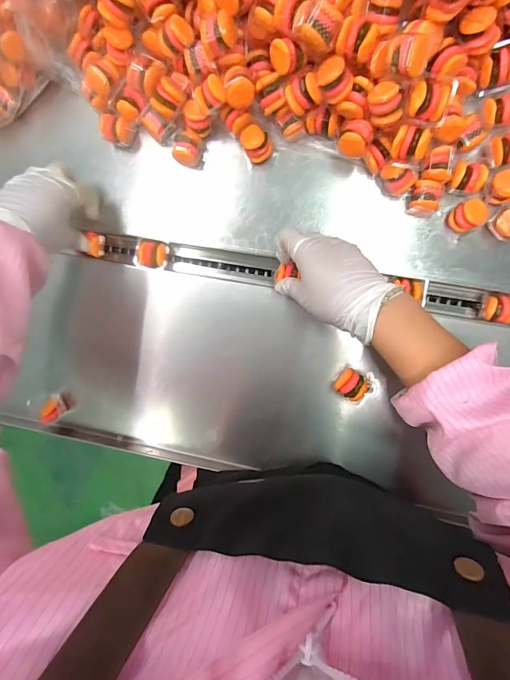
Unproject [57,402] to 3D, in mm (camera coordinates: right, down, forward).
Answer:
(-254, 81, 476)

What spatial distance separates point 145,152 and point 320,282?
0.284 metres

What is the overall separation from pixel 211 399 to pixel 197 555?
0.866 ft

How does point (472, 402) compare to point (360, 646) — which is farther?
point (472, 402)

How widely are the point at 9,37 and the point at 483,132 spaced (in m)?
0.504

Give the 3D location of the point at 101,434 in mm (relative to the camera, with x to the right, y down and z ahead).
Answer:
(-202, 125, 488)

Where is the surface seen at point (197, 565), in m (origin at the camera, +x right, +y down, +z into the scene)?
(-0.034, 0.133, 0.219)

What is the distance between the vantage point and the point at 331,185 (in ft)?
1.387

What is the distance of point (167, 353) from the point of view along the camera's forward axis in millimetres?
473

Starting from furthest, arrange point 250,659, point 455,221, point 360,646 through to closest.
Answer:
point 455,221 → point 360,646 → point 250,659

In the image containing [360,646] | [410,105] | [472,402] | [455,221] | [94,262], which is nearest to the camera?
[360,646]

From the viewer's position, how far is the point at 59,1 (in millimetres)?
385

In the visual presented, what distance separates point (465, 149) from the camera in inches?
15.12

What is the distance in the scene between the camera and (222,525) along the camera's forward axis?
241 millimetres

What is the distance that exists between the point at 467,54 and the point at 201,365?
42.2 cm

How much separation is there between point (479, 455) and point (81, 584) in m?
0.278

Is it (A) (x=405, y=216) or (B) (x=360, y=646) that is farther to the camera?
(A) (x=405, y=216)

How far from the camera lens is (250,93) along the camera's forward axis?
0.373 m

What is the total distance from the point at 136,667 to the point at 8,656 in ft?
0.191

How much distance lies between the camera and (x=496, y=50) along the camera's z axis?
0.354 m

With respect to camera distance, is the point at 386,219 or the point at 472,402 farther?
the point at 386,219

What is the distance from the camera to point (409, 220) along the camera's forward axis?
0.424m

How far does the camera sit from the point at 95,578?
202 millimetres
